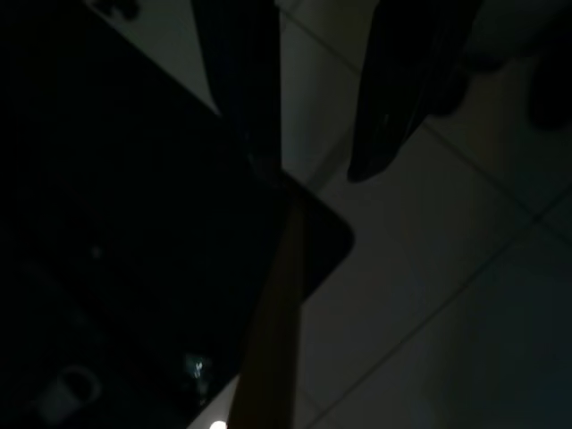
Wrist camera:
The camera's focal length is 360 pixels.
[request] Looking at this photo, what's the depth of the spot at pixel (318, 399)? Use a full sentence.
[reply] Seen from the camera, the spot at pixel (318, 399) lies at a depth of 82.6 cm.
[request] Quick one: depth of the spot at pixel (366, 359)? Use a full sentence.
[reply] From the viewpoint of this photo, the spot at pixel (366, 359) is 78.4 cm away.
[request] At what distance from the camera does the spot at pixel (312, 24) appear? Use a full sentence.
[reply] In camera coordinates, the spot at pixel (312, 24) has a depth of 67.4 cm.
[request] What's the depth to the spot at pixel (50, 415)? Use a full sentence.
[reply] Judging by eye, the spot at pixel (50, 415) is 95.2 cm from the camera.
[request] what is distance of the spot at pixel (495, 185) to the camera
Use a full sentence.
[reply] In this image, the depth of the spot at pixel (495, 185) is roughly 65.2 cm.
